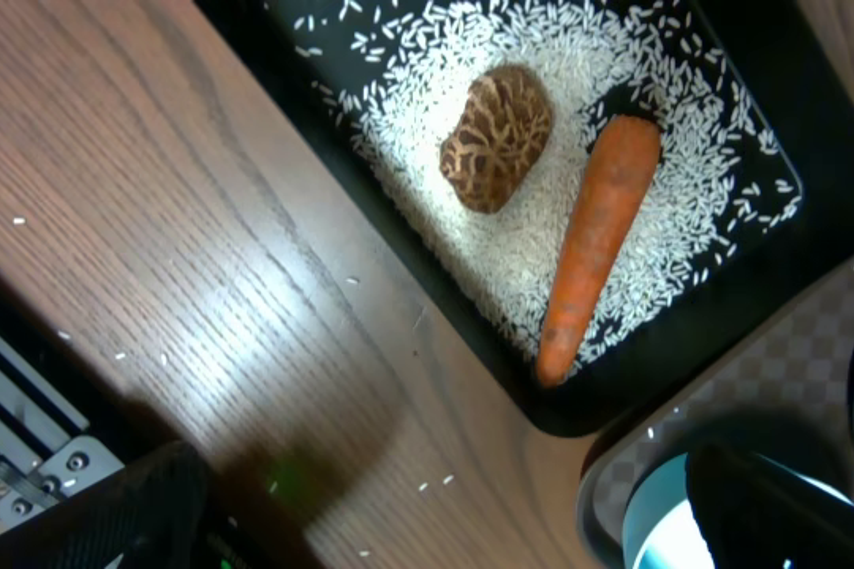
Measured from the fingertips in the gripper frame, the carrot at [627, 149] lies 77 millimeters right, 29 millimeters up and 149 millimeters forward.
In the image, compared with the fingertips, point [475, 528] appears lower.
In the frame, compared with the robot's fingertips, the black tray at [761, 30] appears higher.
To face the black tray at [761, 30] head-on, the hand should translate 133 millimeters right and 75 millimeters up.
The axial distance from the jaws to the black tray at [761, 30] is 169 millimeters.
